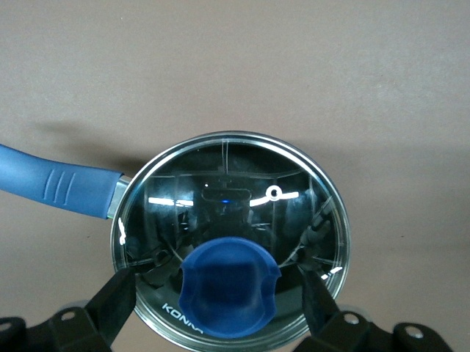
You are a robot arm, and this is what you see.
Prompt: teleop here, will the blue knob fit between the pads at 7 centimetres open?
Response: yes

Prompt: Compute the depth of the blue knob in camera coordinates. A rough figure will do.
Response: Roughly 16 centimetres.

